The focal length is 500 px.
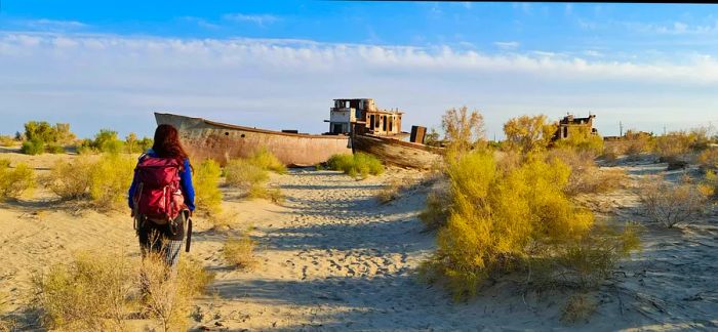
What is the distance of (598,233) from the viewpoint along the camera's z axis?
6301mm

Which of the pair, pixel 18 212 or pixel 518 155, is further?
pixel 518 155

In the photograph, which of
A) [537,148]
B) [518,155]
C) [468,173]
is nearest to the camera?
[468,173]

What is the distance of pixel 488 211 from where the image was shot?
634cm

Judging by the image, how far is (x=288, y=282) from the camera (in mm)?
6699

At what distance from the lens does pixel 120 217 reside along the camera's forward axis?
31.9 feet

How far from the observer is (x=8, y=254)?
710cm

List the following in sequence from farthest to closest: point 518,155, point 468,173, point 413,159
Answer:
point 413,159
point 518,155
point 468,173

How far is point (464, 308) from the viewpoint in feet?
18.2

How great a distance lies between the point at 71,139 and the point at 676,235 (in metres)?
34.5

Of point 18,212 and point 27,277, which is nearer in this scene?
point 27,277

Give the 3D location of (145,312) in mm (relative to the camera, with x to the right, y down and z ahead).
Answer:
(-2009, 1373, 4723)

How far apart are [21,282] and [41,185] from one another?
623cm

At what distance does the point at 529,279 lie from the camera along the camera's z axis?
5.59m

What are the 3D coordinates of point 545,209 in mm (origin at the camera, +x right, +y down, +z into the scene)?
(2375, 556, 6414)

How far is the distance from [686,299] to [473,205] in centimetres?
264

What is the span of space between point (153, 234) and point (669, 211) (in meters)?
7.34

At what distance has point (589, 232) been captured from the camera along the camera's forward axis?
246 inches

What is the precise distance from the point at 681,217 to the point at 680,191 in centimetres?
47

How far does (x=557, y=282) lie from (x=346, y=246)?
14.5 feet

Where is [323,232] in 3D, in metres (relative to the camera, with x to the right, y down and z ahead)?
(-0.74, 1.38, 10.46)

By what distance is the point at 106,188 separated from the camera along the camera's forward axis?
33.0ft

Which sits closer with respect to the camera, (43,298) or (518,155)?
(43,298)
